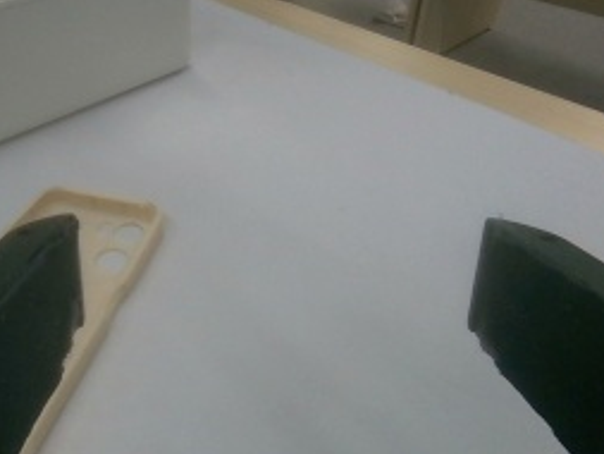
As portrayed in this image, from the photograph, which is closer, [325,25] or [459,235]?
[459,235]

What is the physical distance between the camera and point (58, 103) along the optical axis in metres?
0.348

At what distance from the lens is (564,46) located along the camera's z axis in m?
2.137

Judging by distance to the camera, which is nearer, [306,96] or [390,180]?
[390,180]

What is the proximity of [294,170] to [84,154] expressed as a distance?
0.467 ft

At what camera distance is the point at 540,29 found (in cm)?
224.8

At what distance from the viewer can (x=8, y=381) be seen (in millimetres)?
64

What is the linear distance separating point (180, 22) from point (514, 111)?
0.280 meters

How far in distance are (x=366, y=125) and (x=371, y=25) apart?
197.2 centimetres

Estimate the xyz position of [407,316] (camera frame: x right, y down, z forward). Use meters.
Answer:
(0.049, 0.043, 0.259)

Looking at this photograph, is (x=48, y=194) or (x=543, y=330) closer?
(x=543, y=330)

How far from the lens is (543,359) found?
0.296 ft

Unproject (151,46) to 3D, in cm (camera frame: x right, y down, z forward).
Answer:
(-11.5, -13.9, 38.3)

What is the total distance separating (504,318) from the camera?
0.326ft

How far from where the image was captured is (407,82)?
1.415 feet

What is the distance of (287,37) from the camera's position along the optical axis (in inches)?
19.10

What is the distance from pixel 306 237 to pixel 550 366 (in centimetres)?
20.9
